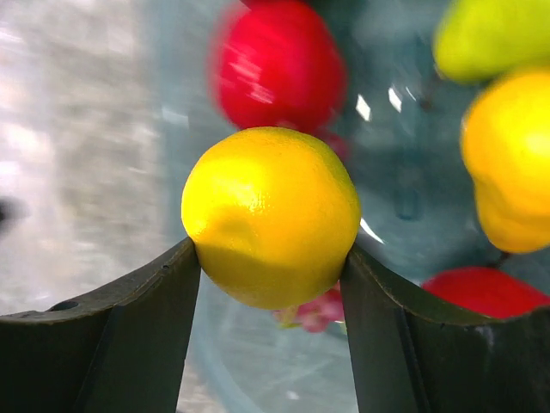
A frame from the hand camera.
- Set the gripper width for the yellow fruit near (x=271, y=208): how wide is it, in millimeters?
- 65 mm
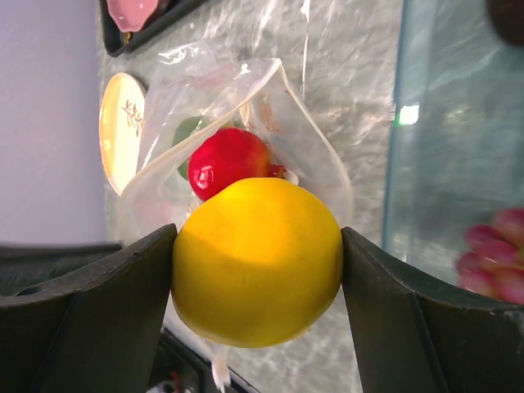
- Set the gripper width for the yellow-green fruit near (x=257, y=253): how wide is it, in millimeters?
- 65 mm
